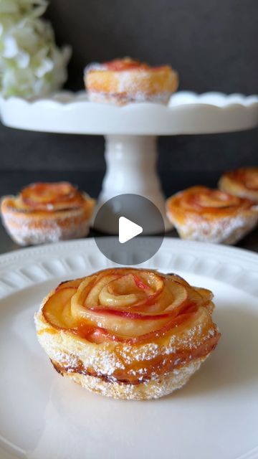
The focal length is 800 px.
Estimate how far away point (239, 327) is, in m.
0.426
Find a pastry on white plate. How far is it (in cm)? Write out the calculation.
Location: (128, 332)
Opposite edges: (36, 329), (218, 333)
Span in the image = √((218 - 36)² + (333 - 329)²) = 182 px
Real span ≈ 8.7 cm
Depth = focal length · real span / span in the image = 800 · 8.7 / 182 = 38.2 cm
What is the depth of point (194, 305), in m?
0.394
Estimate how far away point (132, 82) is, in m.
0.559
